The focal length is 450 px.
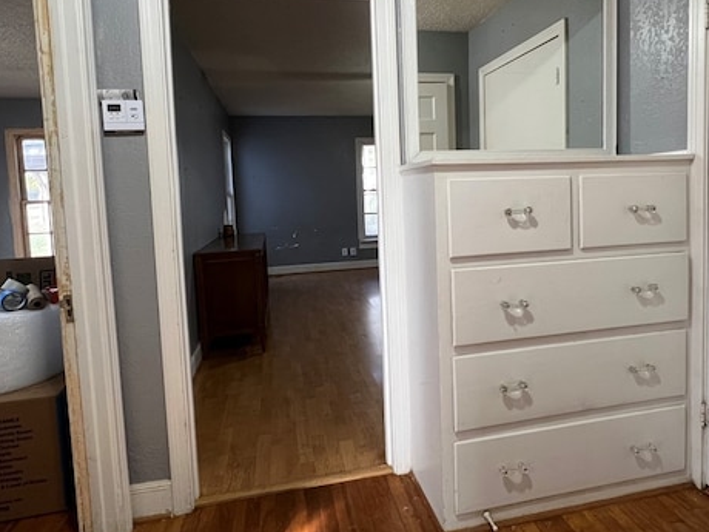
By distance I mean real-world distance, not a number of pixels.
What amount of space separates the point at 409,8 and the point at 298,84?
3188 mm

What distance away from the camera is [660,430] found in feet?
5.17

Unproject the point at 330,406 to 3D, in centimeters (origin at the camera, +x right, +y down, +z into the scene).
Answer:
(-12, 74, 253)

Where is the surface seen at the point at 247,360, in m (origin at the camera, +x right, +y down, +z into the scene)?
(-0.73, 0.64, 3.31)

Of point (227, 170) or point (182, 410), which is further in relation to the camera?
point (227, 170)

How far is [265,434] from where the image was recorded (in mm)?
2281

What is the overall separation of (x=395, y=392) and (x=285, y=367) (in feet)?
4.85

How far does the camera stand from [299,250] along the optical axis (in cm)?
672

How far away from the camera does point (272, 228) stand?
660 centimetres

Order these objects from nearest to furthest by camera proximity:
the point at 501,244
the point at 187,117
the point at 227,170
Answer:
the point at 501,244 → the point at 187,117 → the point at 227,170

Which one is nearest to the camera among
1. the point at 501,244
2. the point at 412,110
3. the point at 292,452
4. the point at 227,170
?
the point at 501,244

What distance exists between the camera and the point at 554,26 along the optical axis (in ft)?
5.50

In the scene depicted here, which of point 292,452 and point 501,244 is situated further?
point 292,452

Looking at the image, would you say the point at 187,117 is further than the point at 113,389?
Yes

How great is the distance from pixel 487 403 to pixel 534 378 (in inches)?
6.8

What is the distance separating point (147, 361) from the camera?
1.66 meters

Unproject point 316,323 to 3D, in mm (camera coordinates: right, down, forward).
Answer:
(-323, 497, 4191)

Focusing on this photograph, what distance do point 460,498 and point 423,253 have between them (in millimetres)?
780

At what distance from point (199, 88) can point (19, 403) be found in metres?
2.91

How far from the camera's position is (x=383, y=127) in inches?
64.3

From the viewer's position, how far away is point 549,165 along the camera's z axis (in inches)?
53.0

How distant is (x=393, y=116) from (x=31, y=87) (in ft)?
14.1

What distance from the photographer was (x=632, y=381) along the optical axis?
1.53 m
